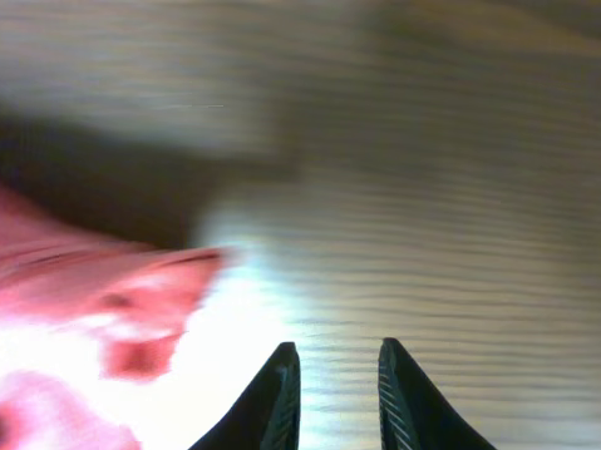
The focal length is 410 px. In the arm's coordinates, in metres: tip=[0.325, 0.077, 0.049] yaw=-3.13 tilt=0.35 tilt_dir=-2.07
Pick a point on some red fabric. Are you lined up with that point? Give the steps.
Red fabric: at (45, 281)
Spot straight below the gripper: (308, 296)
Error right in the image: about -0.088 m
Error up in the image: about 0.010 m
Image right, in the arm's axes = (cos(yaw), sin(yaw)) = (cos(-3.13), sin(-3.13)) = (-1.000, -0.012)
Image up, in the arm's axes = (-sin(yaw), cos(yaw)) = (0.012, -1.000)
Move = error right * image right + error up * image up = -0.088 * (-1.000, -0.012) + 0.010 * (0.012, -1.000) = (0.088, -0.009) m
Goal = tip + move = (0.325, 0.077) + (0.088, -0.009) = (0.413, 0.068) m
Length of the move = sqrt(0.088^2 + (-0.009)^2) = 0.088 m
Lined up (within 0.02 m)? 0.088 >= 0.02, so no
